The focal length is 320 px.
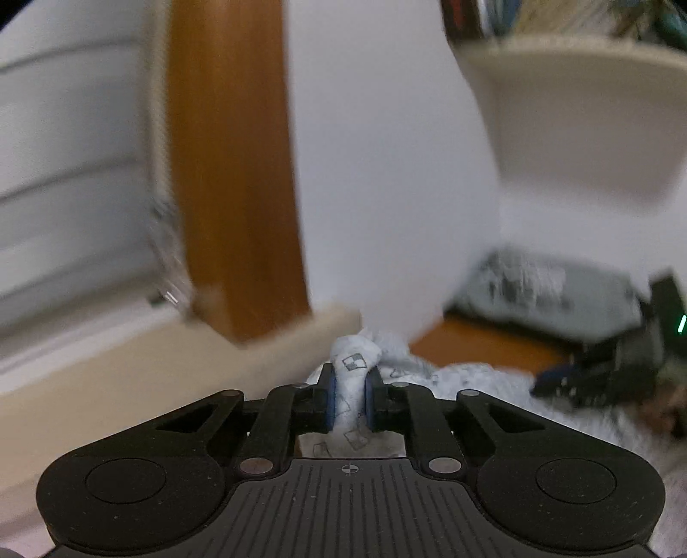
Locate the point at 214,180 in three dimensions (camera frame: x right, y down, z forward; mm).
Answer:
(-91, -75, 197)

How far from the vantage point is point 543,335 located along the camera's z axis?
40.8cm

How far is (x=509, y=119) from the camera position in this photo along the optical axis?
1.930 feet

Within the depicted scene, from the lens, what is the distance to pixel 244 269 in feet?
0.748

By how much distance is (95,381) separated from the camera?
0.192 metres

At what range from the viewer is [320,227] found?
0.959 feet

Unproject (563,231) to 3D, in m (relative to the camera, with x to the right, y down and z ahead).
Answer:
(0.481, -0.133, 0.603)

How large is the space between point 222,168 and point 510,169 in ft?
2.163

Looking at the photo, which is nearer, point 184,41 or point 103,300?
point 184,41

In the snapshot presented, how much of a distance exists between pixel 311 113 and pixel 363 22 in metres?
0.159

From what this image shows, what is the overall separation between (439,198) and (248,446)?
0.449 meters

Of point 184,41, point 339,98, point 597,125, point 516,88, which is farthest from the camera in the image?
point 516,88

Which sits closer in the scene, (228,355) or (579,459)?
(579,459)

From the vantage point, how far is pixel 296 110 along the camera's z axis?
247 mm

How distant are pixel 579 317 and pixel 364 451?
43.6 cm

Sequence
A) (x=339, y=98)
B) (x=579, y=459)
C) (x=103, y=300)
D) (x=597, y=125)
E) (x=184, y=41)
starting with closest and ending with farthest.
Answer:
1. (x=579, y=459)
2. (x=184, y=41)
3. (x=103, y=300)
4. (x=339, y=98)
5. (x=597, y=125)

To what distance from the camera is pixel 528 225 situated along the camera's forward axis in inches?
25.68

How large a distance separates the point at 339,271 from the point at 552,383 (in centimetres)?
25.8

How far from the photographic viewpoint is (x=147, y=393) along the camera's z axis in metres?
0.187

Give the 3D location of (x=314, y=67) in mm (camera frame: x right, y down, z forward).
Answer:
(-33, -210, 249)

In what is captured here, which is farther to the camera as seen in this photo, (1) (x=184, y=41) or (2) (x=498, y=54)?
(2) (x=498, y=54)

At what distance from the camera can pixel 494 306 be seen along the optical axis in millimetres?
489

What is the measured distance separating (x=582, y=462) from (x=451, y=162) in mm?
495
